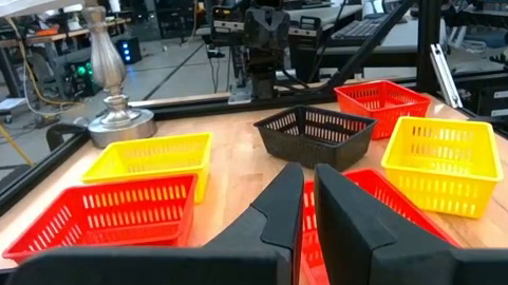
Operator: How wide is the black basket at [309, 128], so I know how far to open the claw, in cm? Format: JSON
Robot: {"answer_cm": 16.4}
Operator: distance from the red basket at [138, 212] to the black basket at [309, 128], in cm? Format: JSON
Robot: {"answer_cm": 30.3}
